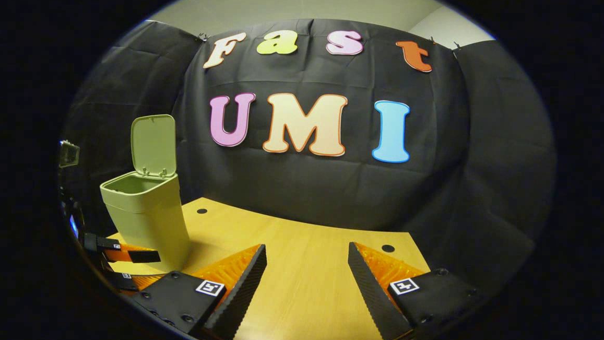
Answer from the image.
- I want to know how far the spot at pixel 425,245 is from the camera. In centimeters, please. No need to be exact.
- 59 cm
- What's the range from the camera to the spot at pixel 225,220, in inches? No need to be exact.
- 25 in
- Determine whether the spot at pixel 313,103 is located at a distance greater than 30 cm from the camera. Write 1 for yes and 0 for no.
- 1
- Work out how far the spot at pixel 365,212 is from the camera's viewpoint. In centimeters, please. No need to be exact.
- 64 cm
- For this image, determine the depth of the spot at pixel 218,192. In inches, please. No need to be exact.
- 31 in
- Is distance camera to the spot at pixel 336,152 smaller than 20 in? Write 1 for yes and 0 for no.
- 0
